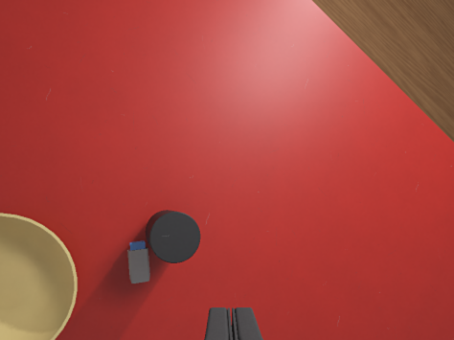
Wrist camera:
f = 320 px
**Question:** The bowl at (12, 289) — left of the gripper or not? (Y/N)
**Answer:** Y.

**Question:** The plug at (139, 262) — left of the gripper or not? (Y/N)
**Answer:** Y.

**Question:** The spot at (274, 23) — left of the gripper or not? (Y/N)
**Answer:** N.

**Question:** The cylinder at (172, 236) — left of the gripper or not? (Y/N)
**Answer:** Y.

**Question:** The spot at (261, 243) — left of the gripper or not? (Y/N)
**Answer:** N.

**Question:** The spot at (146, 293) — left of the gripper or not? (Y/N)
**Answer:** Y.

